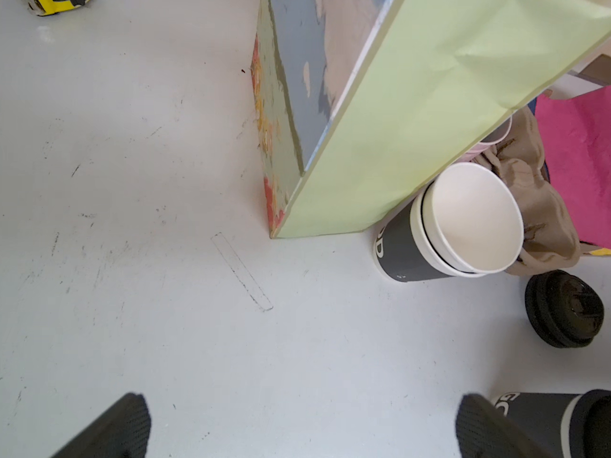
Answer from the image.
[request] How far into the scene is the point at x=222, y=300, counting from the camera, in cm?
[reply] ~30.3 cm.
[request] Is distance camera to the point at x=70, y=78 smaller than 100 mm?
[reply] No.
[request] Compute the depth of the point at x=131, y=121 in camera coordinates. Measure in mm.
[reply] ~332 mm.
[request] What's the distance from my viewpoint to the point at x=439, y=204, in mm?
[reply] ~275 mm.
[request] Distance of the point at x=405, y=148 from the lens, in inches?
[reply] ~7.7 in.
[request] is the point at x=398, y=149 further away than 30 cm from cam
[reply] No.
